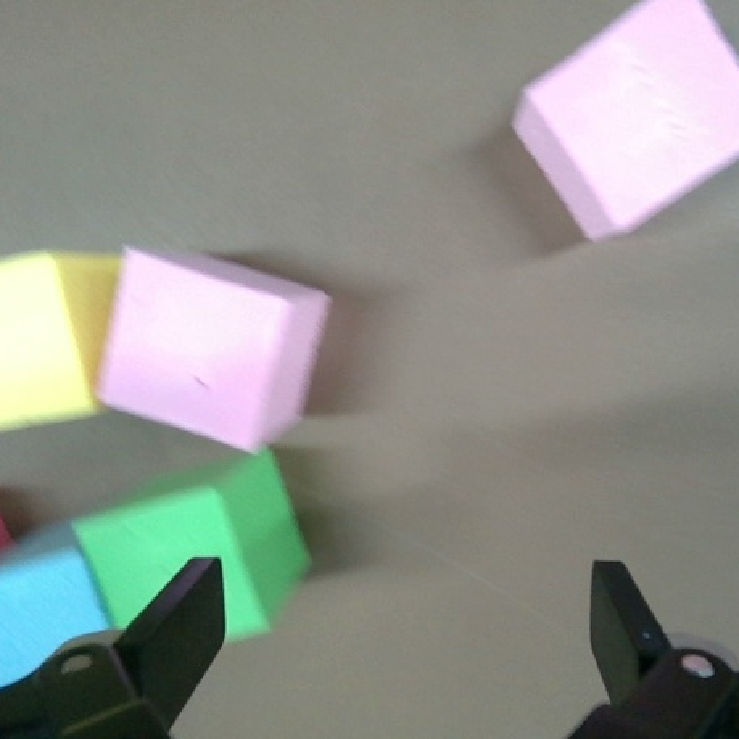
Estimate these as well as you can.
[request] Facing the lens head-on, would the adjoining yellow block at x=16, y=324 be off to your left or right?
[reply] right
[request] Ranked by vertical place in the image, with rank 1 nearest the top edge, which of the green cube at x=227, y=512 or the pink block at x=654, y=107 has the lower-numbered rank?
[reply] the pink block
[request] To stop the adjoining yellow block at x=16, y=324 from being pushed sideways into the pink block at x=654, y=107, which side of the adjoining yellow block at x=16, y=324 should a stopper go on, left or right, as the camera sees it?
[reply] right
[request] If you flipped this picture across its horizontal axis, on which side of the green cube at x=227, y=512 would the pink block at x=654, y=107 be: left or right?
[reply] right
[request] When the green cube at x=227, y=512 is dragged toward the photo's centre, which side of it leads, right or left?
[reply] right
